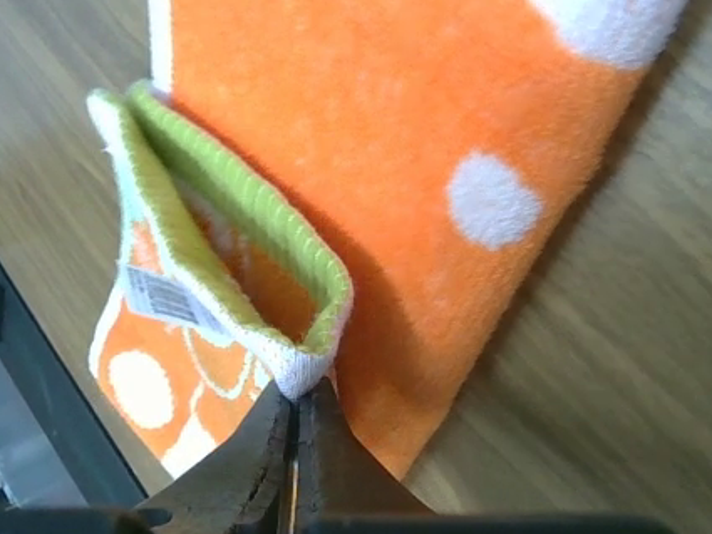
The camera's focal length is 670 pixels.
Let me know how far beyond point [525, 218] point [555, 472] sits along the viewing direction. 2.8 centimeters
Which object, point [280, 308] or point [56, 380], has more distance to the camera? point [56, 380]
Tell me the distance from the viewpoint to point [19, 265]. 39.2 centimeters
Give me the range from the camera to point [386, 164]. 13.1 centimeters
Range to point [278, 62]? 14.5 centimeters
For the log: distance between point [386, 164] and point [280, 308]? 4.8 centimeters
